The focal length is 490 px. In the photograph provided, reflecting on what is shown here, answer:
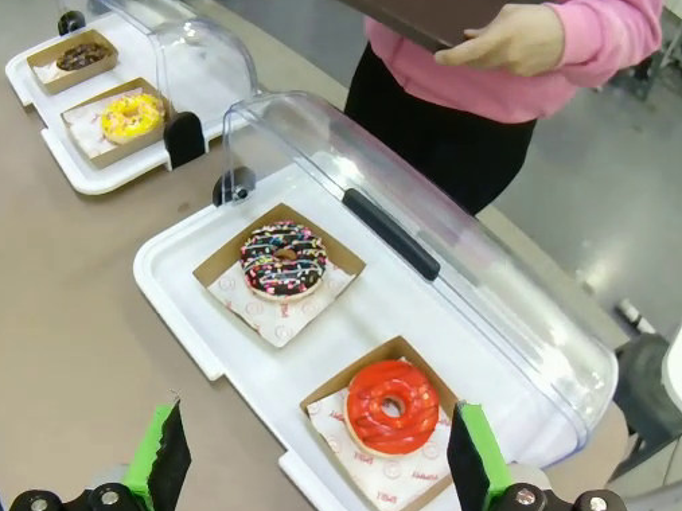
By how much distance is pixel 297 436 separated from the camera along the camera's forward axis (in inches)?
17.26

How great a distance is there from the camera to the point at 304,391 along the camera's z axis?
1.534 ft

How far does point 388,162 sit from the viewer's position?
16.64 inches

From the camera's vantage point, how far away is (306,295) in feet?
1.687

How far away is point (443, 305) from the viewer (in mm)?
552

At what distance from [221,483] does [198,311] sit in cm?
18.3

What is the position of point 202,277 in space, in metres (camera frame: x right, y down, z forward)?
(-0.148, 0.023, 0.508)

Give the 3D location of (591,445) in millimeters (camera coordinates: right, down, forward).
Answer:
(292, 213, 480)

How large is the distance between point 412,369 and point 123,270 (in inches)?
13.33

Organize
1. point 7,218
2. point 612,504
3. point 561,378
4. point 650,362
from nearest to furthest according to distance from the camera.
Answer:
point 612,504 → point 561,378 → point 7,218 → point 650,362

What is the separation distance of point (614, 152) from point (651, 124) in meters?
0.686

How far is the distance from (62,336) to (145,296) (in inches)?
4.26

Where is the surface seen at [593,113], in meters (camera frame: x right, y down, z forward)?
(1.528, -0.863, 2.587)

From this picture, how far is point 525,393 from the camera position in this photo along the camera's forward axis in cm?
50.4

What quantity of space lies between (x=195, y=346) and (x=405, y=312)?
0.231 m

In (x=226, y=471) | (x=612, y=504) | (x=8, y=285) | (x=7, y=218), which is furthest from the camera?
(x=7, y=218)

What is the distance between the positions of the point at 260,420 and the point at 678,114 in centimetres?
377.0

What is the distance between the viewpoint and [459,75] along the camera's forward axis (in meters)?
0.719

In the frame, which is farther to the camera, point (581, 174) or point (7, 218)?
point (581, 174)

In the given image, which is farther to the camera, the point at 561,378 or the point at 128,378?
the point at 128,378

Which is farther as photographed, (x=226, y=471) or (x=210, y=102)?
(x=210, y=102)

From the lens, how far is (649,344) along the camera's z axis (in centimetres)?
112.4

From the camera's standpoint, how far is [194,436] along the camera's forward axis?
42.9 centimetres
